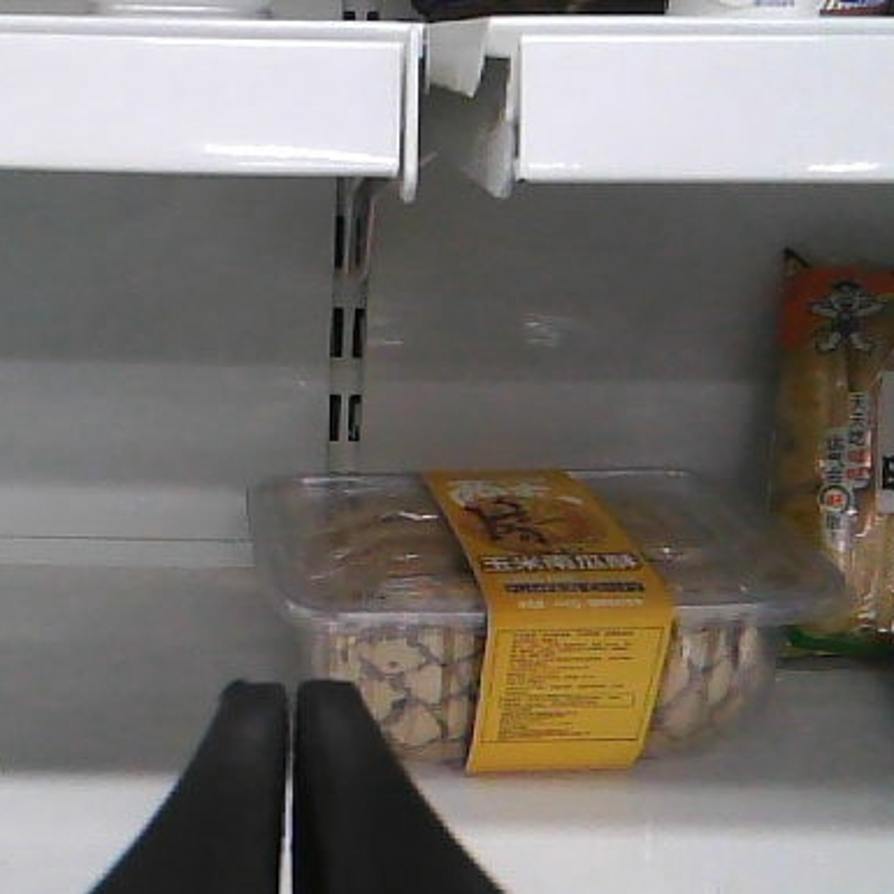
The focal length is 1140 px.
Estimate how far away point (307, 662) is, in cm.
48.2
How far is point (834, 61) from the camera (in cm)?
22.0
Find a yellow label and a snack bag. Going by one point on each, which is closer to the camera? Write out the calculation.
Yellow label: at (579, 607), depth ≈ 44.5 cm
Snack bag: at (892, 444), depth ≈ 57.9 cm
Comparison: 44.5 < 57.9
Closer: yellow label
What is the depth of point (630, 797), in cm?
47.0
